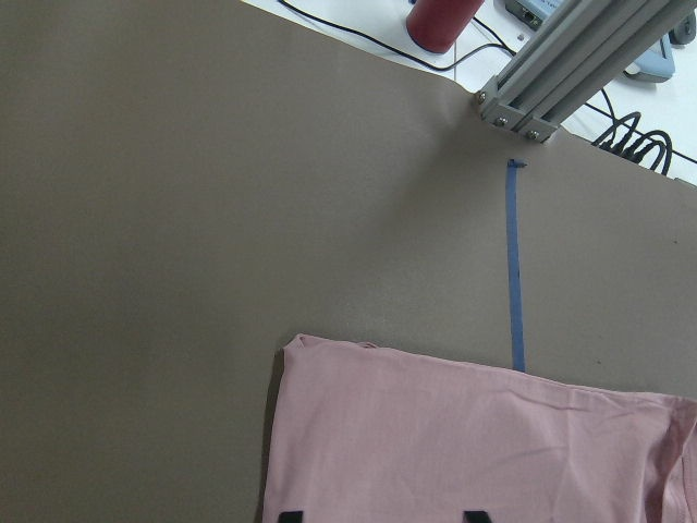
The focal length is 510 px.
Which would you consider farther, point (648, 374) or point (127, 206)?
point (648, 374)

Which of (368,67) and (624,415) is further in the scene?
(368,67)

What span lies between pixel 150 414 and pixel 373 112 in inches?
10.15

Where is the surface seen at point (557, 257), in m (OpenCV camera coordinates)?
(0.162, -0.005, 0.395)

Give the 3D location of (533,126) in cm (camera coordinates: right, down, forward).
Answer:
(15.3, -11.4, 42.0)

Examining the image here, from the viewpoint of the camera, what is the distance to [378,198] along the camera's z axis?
35.2 centimetres

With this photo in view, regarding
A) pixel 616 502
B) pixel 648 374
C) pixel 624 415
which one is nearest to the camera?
pixel 616 502

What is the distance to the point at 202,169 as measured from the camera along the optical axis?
0.310m

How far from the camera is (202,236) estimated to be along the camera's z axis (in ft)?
0.962

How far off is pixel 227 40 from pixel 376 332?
0.229 m

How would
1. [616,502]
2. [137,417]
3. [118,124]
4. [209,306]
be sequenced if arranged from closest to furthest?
[137,417] < [209,306] < [118,124] < [616,502]

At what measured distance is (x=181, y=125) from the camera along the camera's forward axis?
0.316 metres

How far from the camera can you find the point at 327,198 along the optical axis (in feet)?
1.103

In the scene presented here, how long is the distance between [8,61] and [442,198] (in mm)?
287

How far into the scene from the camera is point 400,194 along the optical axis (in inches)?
14.19

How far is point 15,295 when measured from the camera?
0.246 m

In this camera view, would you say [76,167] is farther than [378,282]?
No

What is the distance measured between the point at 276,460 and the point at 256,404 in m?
0.030

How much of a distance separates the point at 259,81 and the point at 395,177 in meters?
0.116

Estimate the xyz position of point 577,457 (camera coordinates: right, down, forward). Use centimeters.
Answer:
(15.0, 12.6, 33.1)

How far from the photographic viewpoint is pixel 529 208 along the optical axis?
405mm

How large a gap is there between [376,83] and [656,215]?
0.943 ft

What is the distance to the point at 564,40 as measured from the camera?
34.9 cm
